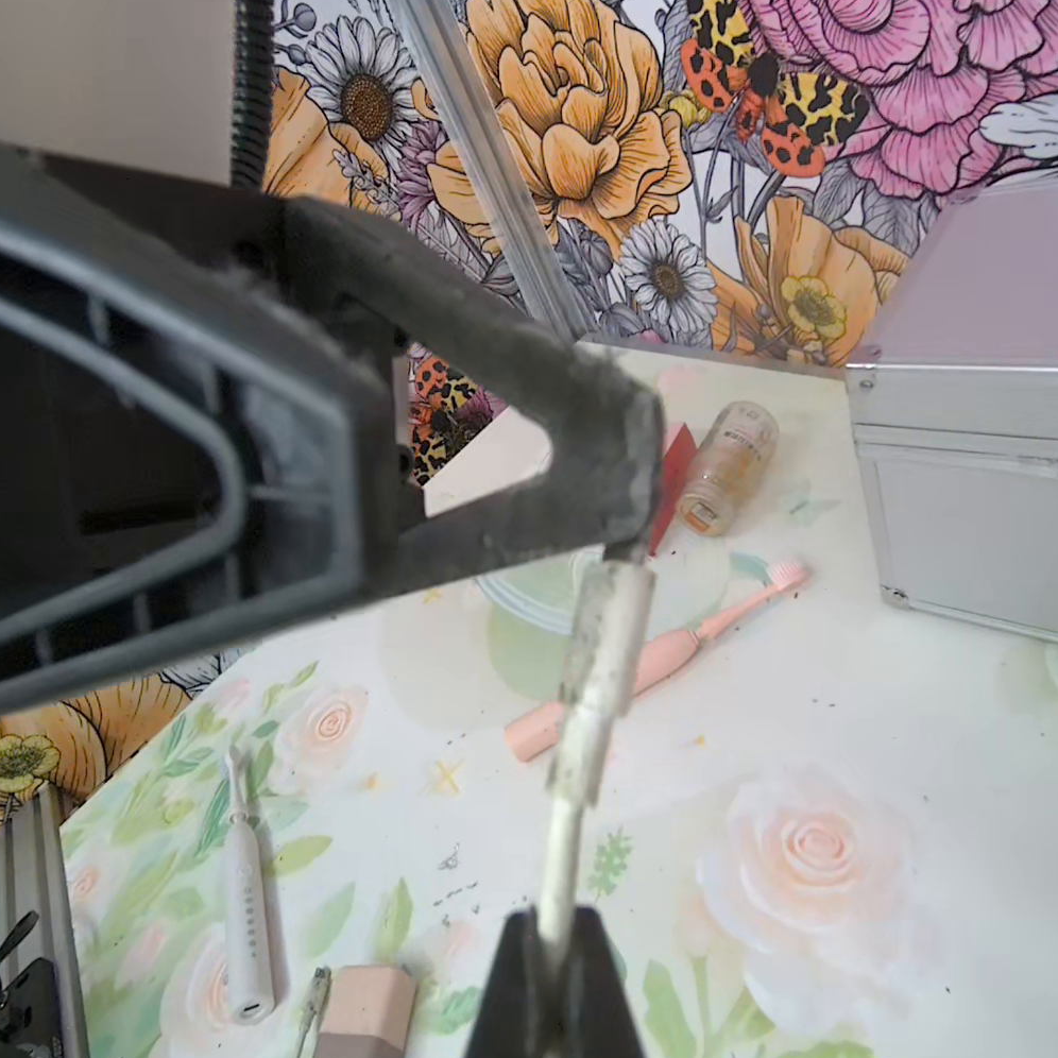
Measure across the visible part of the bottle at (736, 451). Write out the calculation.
True size ≈ 10.0 cm
Edge pixels: (691, 527), (763, 408)
Size in the image = √((763 − 691)² + (527 − 408)²) = 139 px
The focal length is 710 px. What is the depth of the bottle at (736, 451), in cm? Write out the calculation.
Depth = focal length × true size ÷ size in the image = 710 × 10.0 ÷ 139 = 51.1 cm
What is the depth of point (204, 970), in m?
0.471
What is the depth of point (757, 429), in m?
0.533
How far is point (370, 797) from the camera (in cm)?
50.9
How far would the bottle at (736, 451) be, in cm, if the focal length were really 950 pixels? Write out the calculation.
Depth = focal length × true size ÷ size in the image = 950 × 10.0 ÷ 139 = 68.3 cm
